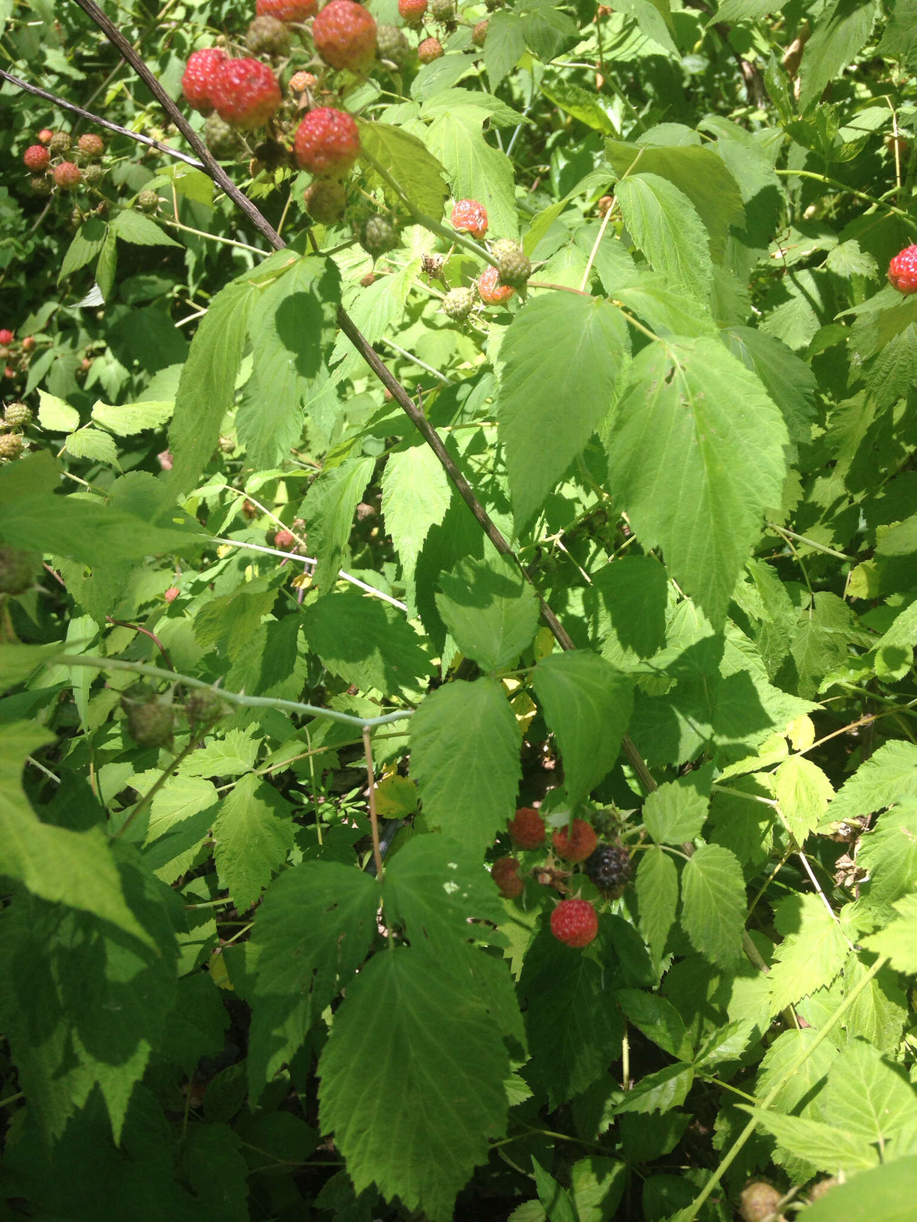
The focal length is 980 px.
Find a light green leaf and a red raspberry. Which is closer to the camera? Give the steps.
Light green leaf: at (698, 462), depth ≈ 21.9 cm
Red raspberry: at (246, 93), depth ≈ 19.8 cm
Depths: 19.8 < 21.9
Closer to the camera: red raspberry
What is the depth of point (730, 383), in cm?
22.2
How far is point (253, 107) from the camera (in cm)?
19.9
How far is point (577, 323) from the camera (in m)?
0.226
